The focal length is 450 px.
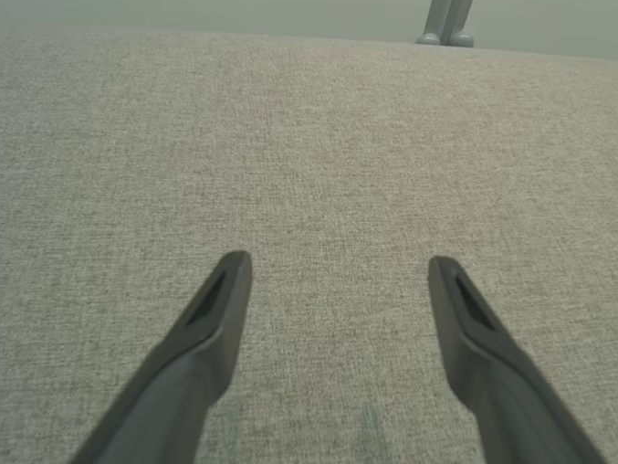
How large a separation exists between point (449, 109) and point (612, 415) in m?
0.19

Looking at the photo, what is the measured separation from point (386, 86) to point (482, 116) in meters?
0.06

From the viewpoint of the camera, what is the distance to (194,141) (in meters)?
0.23

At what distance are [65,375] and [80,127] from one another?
13.5cm

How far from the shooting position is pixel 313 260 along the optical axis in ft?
0.59

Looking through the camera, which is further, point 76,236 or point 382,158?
point 382,158

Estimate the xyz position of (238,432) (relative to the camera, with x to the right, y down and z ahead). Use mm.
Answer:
(-21, 61, 131)

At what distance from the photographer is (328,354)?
151 millimetres

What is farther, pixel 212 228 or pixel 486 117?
pixel 486 117

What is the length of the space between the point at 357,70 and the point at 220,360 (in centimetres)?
25.0

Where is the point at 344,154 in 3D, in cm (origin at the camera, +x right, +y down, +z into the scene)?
(1.9, -3.9, 22.9)

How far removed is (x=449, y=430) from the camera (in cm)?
13.6

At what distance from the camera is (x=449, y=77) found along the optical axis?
30.1cm

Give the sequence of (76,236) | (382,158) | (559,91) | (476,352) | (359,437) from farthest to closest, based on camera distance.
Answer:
(559,91), (382,158), (76,236), (359,437), (476,352)

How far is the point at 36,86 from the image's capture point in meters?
0.25

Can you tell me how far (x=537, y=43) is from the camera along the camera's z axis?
0.67m

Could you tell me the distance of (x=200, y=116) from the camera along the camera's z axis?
0.24 metres

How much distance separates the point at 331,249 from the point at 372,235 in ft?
0.07

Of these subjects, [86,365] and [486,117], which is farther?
[486,117]

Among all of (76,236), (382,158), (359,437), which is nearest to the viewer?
(359,437)

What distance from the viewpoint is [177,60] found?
0.925ft

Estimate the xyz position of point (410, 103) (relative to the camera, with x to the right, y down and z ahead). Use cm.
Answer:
(6.1, -7.7, 27.1)

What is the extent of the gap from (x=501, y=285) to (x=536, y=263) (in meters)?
0.02
